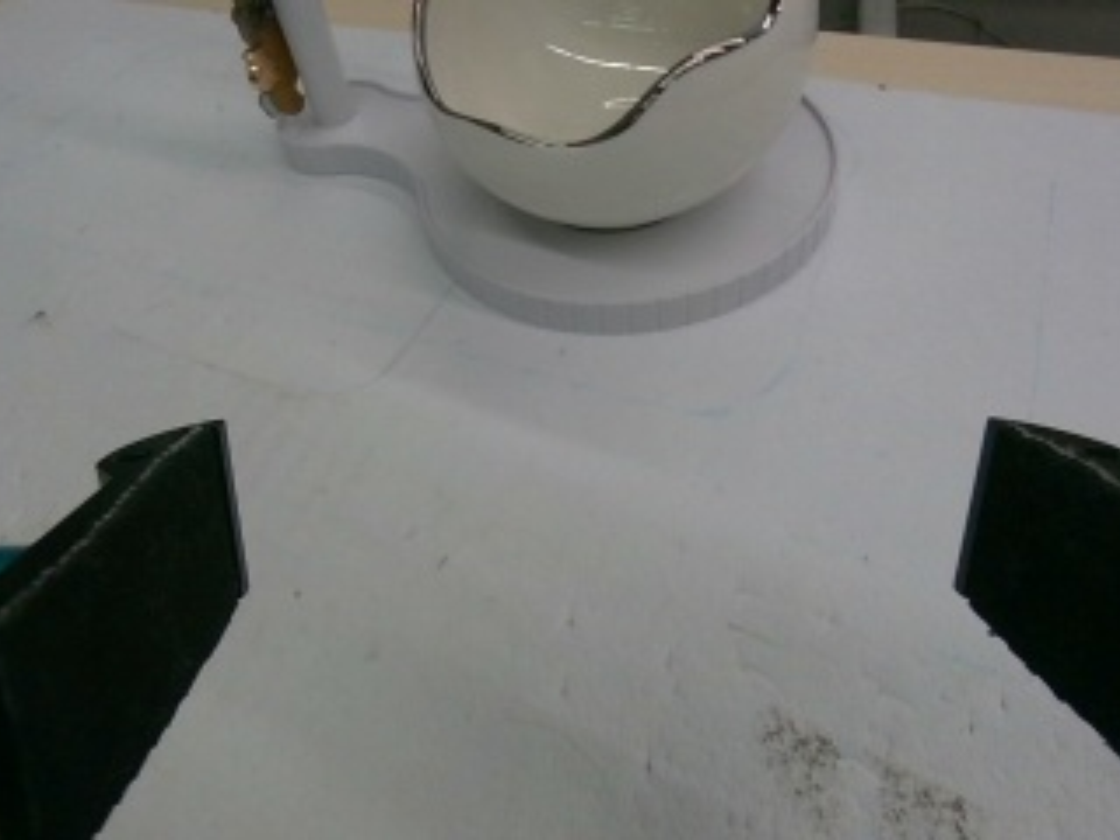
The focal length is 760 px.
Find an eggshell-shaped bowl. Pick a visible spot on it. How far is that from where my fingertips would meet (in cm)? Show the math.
Where the fingertips would meet: pixel (577, 463), depth ≈ 11.2 cm
Eggshell-shaped bowl: pixel (561, 75), depth ≈ 30.1 cm
Ahead = object depth − fingertip depth = 30.1 − 11.2 = 18.9 cm
Right of the fingertips ≈ 0.9 cm
Down from the fingertips ≈ -14.3 cm
Total distance = √(ahead² + right² + down²) = √(18.9² + 0.9² + (-14.3)²) = 23.7 cm
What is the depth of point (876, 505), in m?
0.220
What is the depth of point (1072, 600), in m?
0.077
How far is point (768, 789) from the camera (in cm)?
18.0
